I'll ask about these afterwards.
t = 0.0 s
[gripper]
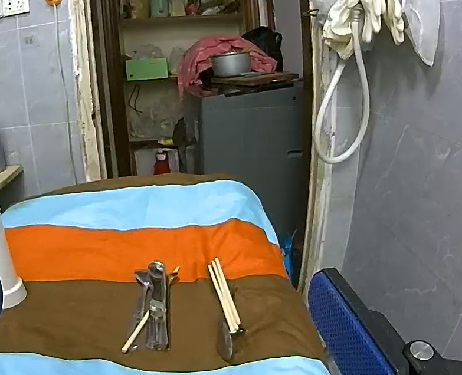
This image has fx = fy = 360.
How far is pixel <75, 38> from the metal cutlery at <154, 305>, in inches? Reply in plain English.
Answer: Roughly 31.7 inches in a straight line.
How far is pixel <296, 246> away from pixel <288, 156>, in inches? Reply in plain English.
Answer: It's about 14.7 inches.
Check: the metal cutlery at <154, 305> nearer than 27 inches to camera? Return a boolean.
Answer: True
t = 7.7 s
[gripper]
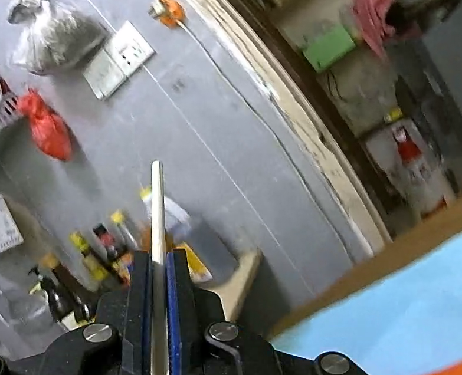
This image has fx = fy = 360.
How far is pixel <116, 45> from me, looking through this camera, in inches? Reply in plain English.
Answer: Approximately 27.0 inches.
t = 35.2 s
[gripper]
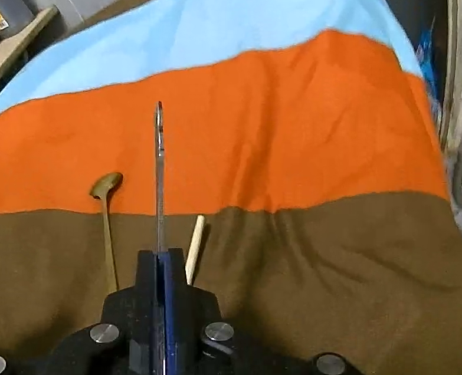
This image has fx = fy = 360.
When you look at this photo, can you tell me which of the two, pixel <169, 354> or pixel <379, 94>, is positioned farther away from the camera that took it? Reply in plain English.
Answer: Pixel <379, 94>, by depth.
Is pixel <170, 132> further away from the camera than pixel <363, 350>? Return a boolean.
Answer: True
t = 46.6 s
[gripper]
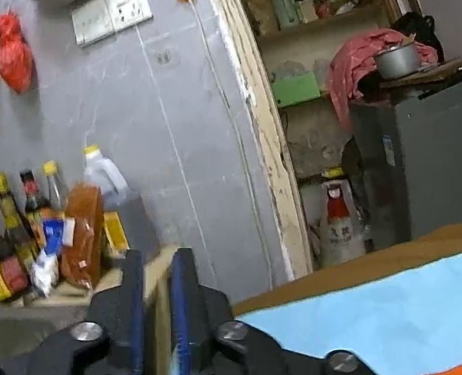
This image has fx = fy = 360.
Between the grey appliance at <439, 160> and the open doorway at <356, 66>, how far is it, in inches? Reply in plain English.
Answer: Approximately 28.4 inches.
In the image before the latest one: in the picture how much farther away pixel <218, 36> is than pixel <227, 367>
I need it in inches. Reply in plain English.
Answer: 9.9 inches, approximately.
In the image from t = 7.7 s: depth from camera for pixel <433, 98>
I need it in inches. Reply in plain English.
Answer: 43.6 inches, roughly.
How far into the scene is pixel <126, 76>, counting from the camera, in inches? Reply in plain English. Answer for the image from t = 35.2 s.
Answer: 13.5 inches or so.
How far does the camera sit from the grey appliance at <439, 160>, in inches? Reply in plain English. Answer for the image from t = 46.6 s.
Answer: Roughly 38.8 inches.
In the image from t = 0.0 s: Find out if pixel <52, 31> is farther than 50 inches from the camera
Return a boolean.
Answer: False
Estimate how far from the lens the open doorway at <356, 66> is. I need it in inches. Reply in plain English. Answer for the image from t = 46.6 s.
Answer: Around 60.5 inches.
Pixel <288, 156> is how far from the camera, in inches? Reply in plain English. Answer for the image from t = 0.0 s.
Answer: It's about 60.0 inches away.
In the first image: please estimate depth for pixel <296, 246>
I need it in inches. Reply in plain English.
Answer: It's 58.0 inches away.
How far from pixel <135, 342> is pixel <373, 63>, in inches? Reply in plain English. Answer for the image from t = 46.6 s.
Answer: About 66.1 inches apart.
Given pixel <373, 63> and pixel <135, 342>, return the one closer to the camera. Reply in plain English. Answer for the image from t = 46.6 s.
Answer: Pixel <135, 342> is nearer the lens.
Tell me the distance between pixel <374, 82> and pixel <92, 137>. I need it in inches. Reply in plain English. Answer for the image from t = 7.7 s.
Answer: Looks like 59.6 inches.
